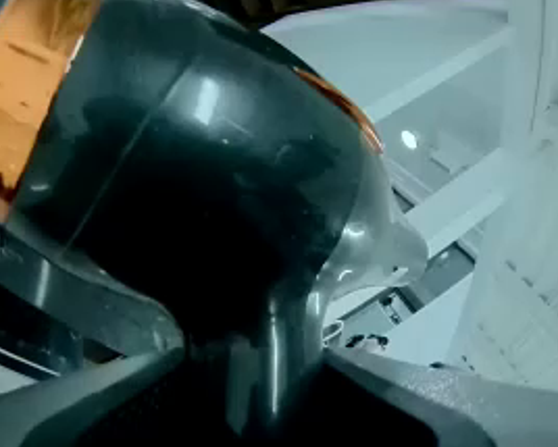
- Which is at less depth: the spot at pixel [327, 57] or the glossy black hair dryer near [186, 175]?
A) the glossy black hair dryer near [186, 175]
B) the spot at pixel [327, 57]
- A) the glossy black hair dryer near [186, 175]
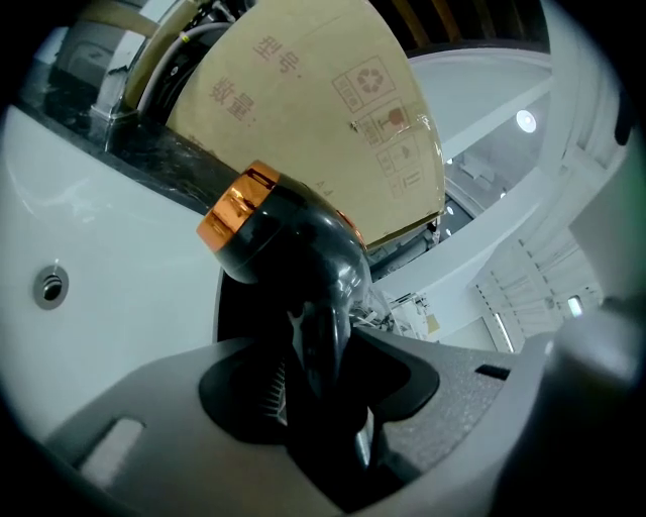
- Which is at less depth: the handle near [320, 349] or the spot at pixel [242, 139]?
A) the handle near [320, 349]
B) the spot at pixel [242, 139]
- A) the handle near [320, 349]
